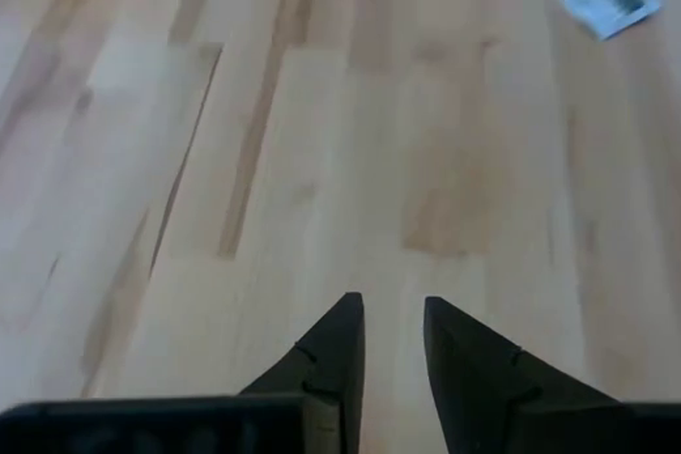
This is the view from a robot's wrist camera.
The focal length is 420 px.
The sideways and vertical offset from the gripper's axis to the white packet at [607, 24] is 154 millimetres to the right and 95 millimetres up.
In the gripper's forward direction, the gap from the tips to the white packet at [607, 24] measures 214 millimetres.
